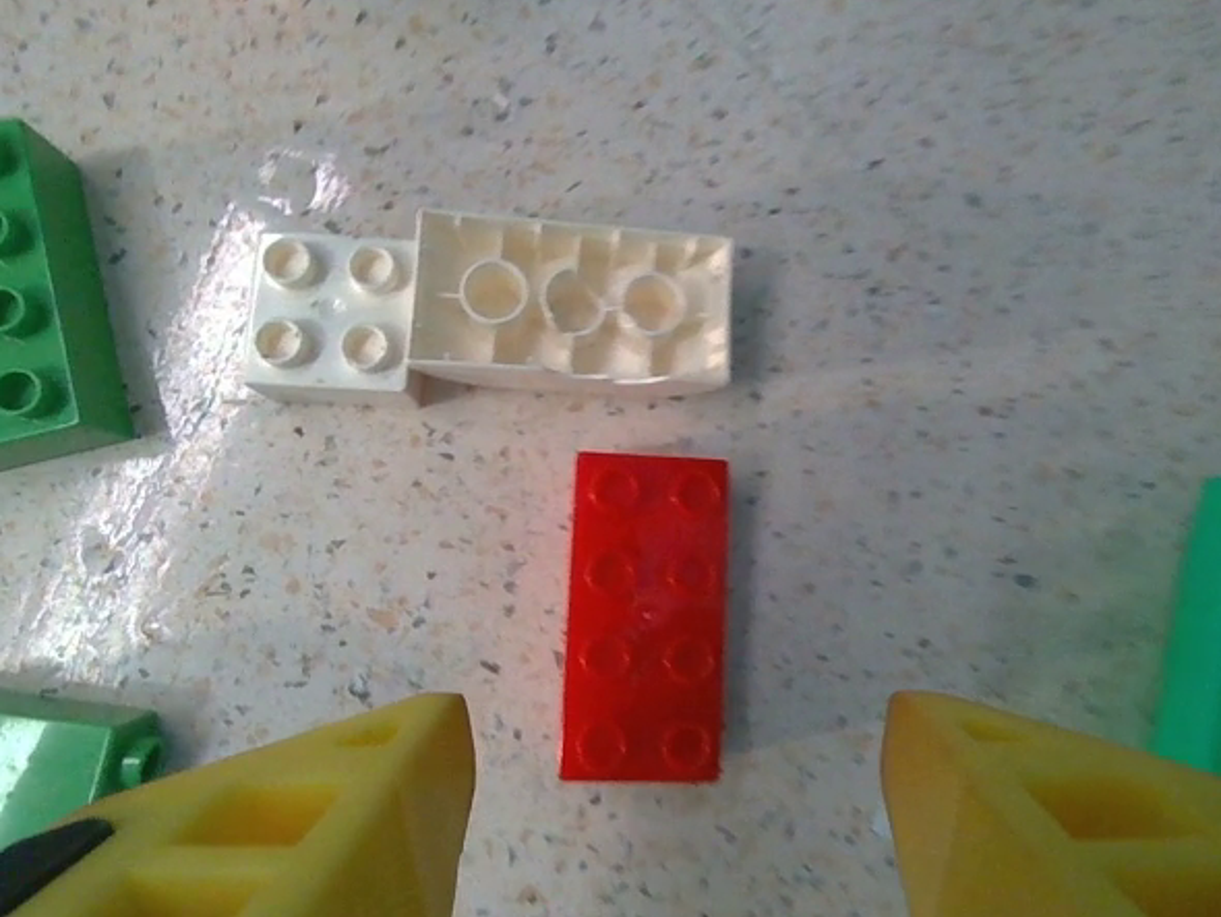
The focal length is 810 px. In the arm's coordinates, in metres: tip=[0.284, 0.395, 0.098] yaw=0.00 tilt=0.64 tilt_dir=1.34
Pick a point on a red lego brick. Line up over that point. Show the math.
Red lego brick: pixel (646, 630)
Where the gripper would land: (619, 667)
Gap right in the image ≈ 0.005 m
Gap up in the image ≈ 0.006 m
Image right, in the arm's axes = (cos(yaw), sin(yaw)) = (cos(0.00), sin(0.00)) = (1.000, 0.000)
Image up, in the arm's axes = (-sin(yaw), cos(yaw)) = (0.000, 1.000)
Move = gap right * image right + gap up * image up = 0.005 * (1.000, 0.000) + 0.006 * (0.000, 1.000) = (0.005, 0.006) m
Goal = tip + move = (0.284, 0.395) + (0.005, 0.006) = (0.289, 0.401) m
Length of the move = sqrt(0.005^2 + 0.006^2) = 0.008 m
Lined up to begin with (within 0.02 m)? 0.008 < 0.02, so yes
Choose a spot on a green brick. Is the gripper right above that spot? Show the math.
Green brick: pixel (71, 754)
Where the gripper would land: (619, 667)
Gap right in the image ≈ -0.099 m
Gap up in the image ≈ -0.015 m
Image right, in the arm's axes = (cos(yaw), sin(yaw)) = (cos(0.00), sin(0.00)) = (1.000, 0.000)
Image up, in the arm's axes = (-sin(yaw), cos(yaw)) = (0.000, 1.000)
Move = gap right * image right + gap up * image up = -0.099 * (1.000, 0.000) + (-0.015) * (0.000, 1.000) = (-0.099, -0.015) m
Goal = tip + move = (0.284, 0.395) + (-0.099, -0.015) = (0.185, 0.380) m
Length of the move = sqrt((-0.099)^2 + (-0.015)^2) = 0.100 m
Lined up (within 0.02 m)? 0.100 >= 0.02, so no
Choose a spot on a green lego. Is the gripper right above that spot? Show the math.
Green lego: pixel (63, 388)
Where the gripper would land: (619, 667)
Gap right in the image ≈ -0.106 m
Gap up in the image ≈ 0.052 m
Image right, in the arm's axes = (cos(yaw), sin(yaw)) = (cos(0.00), sin(0.00)) = (1.000, 0.000)
Image up, in the arm's axes = (-sin(yaw), cos(yaw)) = (0.000, 1.000)
Move = gap right * image right + gap up * image up = -0.106 * (1.000, 0.000) + 0.052 * (0.000, 1.000) = (-0.106, 0.052) m
Goal = tip + move = (0.284, 0.395) + (-0.106, 0.052) = (0.178, 0.447) m
Length of the move = sqrt((-0.106)^2 + 0.052^2) = 0.118 m
Lined up (within 0.02 m)? 0.118 >= 0.02, so no
